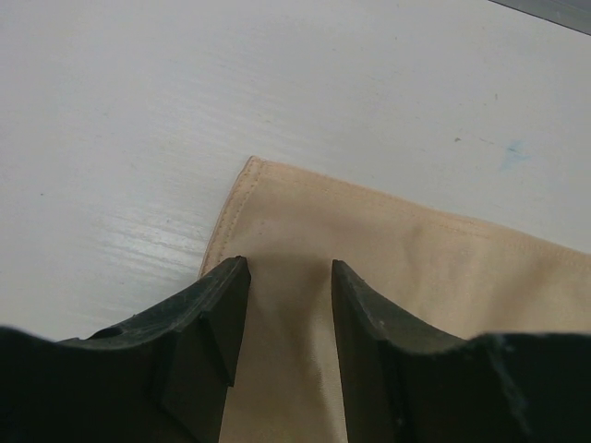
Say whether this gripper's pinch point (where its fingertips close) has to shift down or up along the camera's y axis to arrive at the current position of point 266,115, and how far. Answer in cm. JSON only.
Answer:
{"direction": "up", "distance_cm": 6.4}

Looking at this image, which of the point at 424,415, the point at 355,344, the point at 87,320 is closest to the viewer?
the point at 424,415

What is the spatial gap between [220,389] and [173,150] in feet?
0.317

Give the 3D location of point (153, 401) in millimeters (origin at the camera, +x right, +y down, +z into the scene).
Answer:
(-25, 30, 60)

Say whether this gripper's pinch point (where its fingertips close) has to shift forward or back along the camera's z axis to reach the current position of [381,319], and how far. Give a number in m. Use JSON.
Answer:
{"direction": "back", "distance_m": 0.066}

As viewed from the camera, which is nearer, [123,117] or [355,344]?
[355,344]

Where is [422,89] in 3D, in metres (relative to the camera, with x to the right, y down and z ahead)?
(0.058, -0.063, 0.169)

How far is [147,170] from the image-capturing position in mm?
148

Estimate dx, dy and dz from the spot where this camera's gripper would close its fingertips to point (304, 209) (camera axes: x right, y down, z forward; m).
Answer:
(0.007, -0.023, 0.003)

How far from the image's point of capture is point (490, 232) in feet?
0.547

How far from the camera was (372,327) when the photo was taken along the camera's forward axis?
3.06 inches

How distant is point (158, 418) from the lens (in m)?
0.064

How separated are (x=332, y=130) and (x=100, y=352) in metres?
0.137

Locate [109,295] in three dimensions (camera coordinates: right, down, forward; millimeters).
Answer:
(-75, 28, 142)

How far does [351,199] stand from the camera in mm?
156

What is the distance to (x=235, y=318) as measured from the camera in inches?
4.66

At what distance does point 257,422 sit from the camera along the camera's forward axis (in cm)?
14.9

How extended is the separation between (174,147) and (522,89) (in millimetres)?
168

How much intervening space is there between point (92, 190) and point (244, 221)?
6.2 cm

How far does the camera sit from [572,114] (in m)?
0.179

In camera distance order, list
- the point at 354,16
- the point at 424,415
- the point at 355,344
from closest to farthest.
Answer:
1. the point at 424,415
2. the point at 355,344
3. the point at 354,16

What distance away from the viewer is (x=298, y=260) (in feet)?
0.500

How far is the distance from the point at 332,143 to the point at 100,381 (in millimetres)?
133

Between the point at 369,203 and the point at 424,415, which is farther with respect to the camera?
the point at 369,203

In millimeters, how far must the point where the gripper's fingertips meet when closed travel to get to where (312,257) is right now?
11

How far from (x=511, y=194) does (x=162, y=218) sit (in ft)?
0.521
